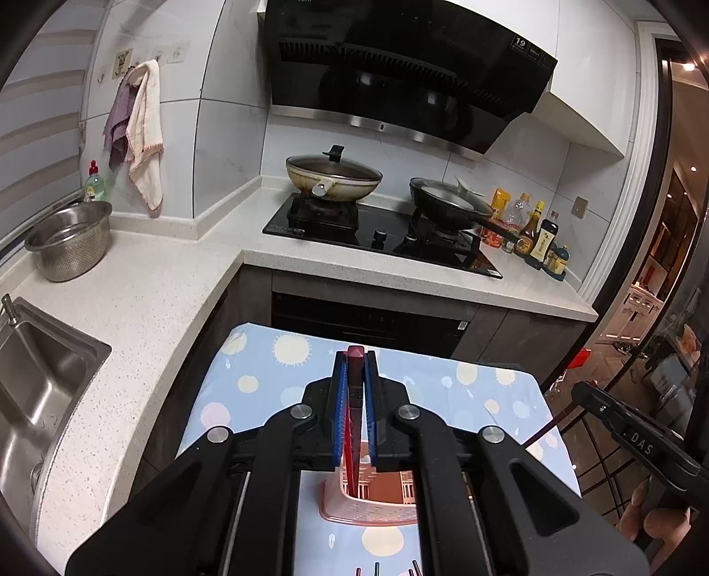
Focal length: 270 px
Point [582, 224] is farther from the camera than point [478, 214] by 12.8 centimetres.
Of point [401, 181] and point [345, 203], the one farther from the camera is point [401, 181].
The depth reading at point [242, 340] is 45.1 centimetres.
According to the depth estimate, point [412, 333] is 80.5 centimetres from the camera.
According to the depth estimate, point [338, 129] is 98.2 centimetres from the camera.
